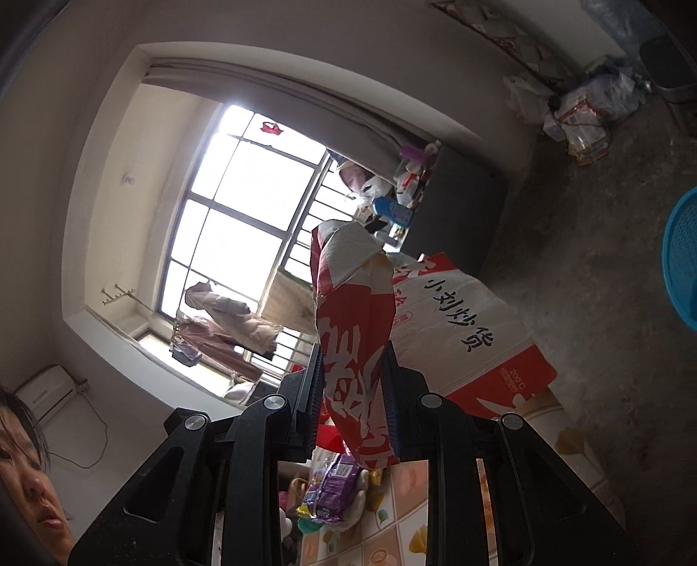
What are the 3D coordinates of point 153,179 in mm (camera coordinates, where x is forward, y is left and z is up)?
(2059, 2154, 1133)

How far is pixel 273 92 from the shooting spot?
3.775ft

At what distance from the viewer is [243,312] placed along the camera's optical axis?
2017mm

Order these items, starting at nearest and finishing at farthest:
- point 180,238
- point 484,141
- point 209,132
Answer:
point 484,141
point 209,132
point 180,238

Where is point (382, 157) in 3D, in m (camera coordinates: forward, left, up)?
(1.341, -0.140, 0.706)

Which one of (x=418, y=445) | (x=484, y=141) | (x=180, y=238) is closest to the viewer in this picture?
(x=418, y=445)

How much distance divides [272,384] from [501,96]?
2576 mm

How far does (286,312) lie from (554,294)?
2.274 metres

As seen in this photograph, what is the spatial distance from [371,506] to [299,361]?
260.3 cm

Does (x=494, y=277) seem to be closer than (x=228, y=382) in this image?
Yes

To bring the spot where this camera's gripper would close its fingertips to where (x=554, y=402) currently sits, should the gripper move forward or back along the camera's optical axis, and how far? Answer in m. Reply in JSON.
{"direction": "forward", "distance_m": 0.046}

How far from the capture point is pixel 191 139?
2.189m

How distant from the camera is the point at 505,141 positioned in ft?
3.137

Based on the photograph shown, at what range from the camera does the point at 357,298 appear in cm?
9.2

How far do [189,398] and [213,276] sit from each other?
1583 mm

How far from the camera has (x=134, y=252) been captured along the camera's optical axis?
2.220 metres

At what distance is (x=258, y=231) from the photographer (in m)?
2.571

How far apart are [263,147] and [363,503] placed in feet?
9.494

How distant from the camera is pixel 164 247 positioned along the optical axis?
2460 millimetres

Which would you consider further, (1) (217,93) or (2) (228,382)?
(2) (228,382)

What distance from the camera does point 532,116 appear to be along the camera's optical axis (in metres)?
0.814

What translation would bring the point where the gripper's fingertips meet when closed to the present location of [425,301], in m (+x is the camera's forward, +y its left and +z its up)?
(0.052, -0.046, 0.026)

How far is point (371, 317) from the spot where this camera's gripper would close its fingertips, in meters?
0.043

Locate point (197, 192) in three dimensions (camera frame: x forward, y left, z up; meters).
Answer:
(2.431, 1.753, 1.030)

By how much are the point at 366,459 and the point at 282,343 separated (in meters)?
2.766

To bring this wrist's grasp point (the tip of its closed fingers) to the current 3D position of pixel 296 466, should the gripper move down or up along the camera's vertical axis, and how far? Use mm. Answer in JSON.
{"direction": "down", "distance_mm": 1096}

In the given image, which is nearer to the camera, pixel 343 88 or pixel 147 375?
pixel 343 88
